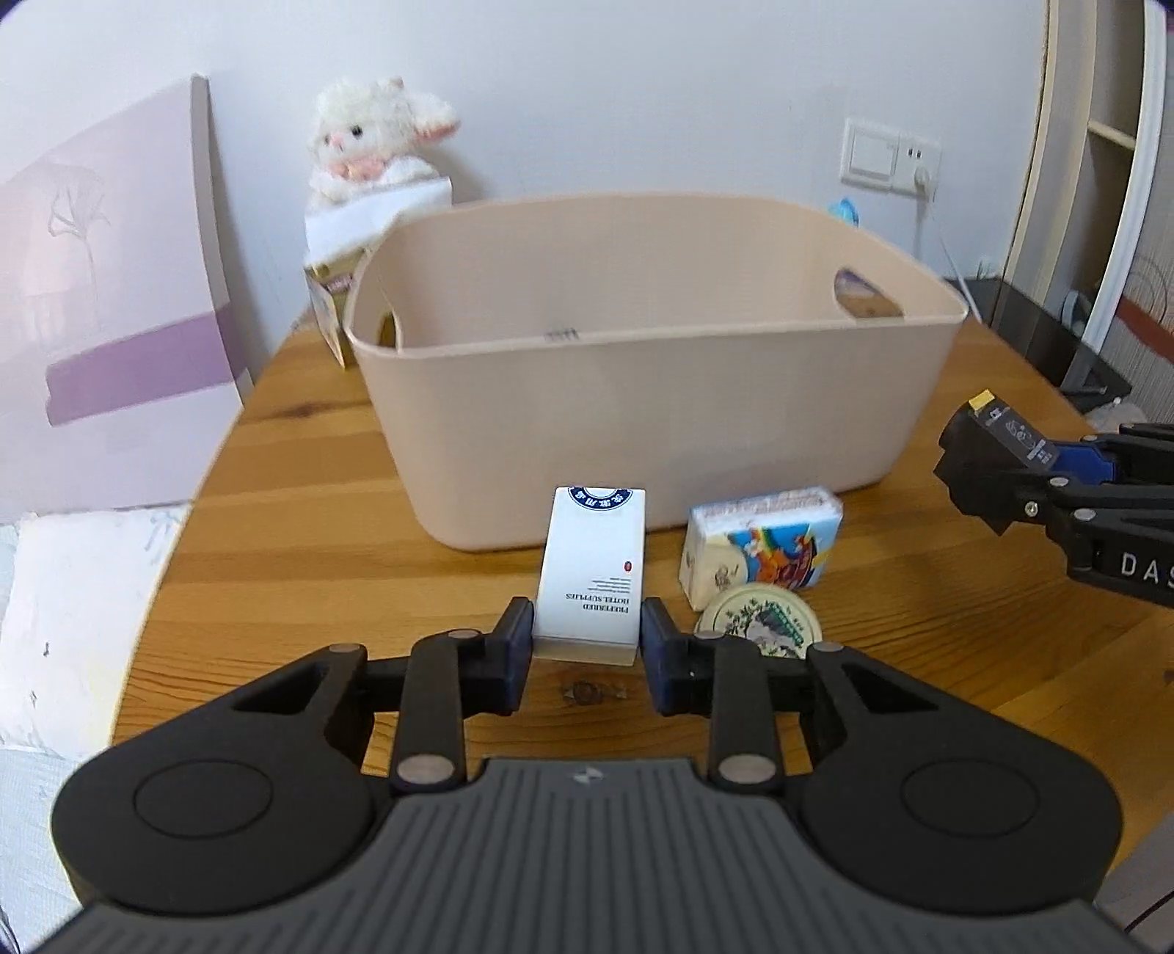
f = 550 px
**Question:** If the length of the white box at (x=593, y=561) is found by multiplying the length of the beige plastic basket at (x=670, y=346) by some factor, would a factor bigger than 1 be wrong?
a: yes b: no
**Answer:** a

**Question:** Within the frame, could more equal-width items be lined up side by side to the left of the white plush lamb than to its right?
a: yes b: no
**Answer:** b

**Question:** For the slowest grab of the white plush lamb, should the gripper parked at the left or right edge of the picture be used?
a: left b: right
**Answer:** b

